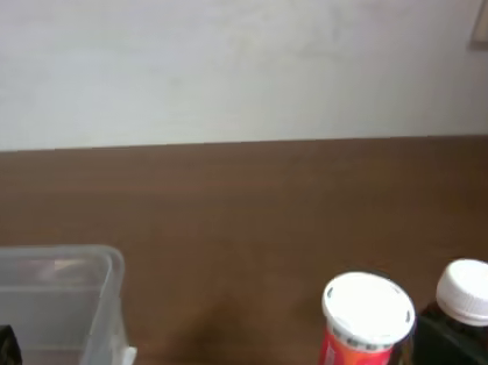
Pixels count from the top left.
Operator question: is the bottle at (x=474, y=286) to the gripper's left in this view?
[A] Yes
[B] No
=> B
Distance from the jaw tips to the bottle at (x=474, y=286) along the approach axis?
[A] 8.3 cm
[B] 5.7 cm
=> A
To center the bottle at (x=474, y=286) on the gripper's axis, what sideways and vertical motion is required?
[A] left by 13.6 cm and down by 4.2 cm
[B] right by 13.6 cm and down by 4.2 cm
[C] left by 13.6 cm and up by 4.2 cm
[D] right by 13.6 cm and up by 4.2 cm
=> B
